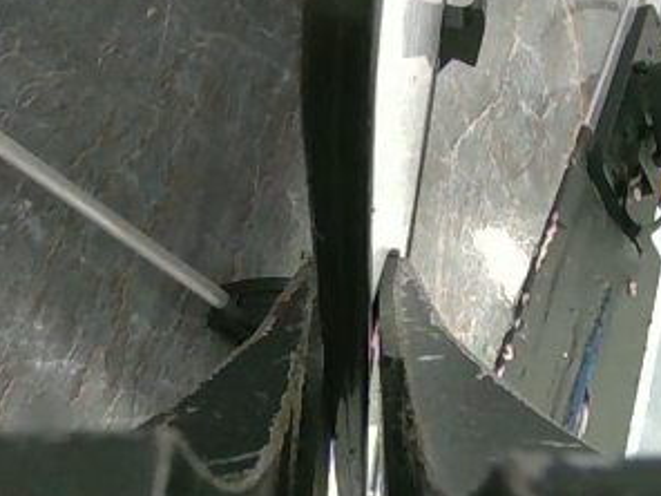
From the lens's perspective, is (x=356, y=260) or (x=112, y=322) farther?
(x=112, y=322)

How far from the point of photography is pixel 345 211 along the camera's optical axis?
0.297 ft

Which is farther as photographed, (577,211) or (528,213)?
(577,211)

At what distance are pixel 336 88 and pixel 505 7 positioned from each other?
373 mm

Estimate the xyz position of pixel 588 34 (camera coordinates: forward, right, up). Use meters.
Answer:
(0.517, 0.157, 0.130)

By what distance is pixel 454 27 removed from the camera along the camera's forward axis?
33.0 cm

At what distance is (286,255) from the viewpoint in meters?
0.27

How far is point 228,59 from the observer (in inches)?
10.41

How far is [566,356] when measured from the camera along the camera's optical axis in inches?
16.36

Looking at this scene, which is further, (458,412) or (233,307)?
(233,307)

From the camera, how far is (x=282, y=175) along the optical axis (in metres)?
0.28

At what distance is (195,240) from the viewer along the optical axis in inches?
9.61

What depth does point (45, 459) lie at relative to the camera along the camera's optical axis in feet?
0.12

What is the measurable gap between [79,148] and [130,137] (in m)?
0.02

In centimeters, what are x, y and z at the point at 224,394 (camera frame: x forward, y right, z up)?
(9.7, -1.1, -1.6)

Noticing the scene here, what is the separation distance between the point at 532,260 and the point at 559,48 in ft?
0.46

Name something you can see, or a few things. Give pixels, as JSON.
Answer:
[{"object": "wire stand", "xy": [50, 179]}]

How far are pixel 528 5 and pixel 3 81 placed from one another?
1.050 ft
